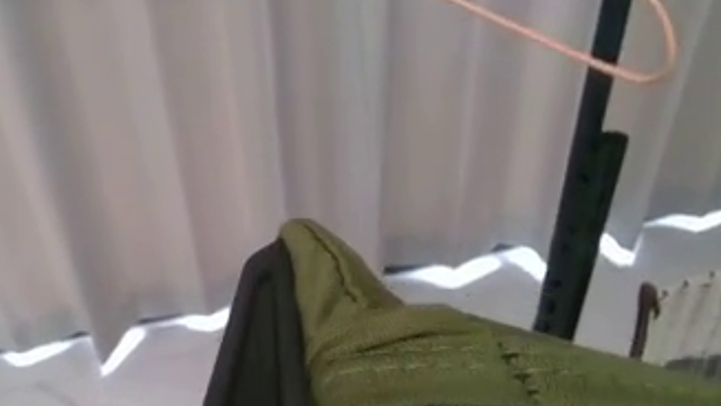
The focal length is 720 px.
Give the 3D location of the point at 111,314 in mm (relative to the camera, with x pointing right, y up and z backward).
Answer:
(-507, -225, -1381)

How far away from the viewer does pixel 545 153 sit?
1.549 meters

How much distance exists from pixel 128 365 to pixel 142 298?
142 millimetres

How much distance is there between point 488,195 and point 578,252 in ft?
2.840

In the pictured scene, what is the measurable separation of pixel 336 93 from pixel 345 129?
6.9 cm

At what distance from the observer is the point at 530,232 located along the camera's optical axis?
5.458ft

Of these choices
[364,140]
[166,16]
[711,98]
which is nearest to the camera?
[166,16]

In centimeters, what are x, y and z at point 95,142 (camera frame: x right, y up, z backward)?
(-47.2, 11.1, -123.3)

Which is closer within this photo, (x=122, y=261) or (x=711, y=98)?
(x=122, y=261)

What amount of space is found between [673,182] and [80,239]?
4.189 ft

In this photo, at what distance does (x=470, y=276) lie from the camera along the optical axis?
1648 mm

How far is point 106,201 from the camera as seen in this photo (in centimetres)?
129.7

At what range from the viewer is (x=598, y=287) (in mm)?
1627

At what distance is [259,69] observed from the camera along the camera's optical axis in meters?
1.216

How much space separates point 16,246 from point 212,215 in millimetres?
385

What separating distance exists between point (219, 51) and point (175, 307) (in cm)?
56.7

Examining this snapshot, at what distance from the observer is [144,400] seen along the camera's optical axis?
1325 mm

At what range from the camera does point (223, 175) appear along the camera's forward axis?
1.347m

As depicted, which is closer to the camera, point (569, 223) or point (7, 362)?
point (569, 223)

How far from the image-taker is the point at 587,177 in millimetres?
673

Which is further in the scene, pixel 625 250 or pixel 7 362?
pixel 625 250

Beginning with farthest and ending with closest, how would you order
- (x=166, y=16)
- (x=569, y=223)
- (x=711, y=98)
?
(x=711, y=98) > (x=166, y=16) > (x=569, y=223)

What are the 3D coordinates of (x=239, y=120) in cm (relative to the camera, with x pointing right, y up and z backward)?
(-21.9, 14.8, -128.2)
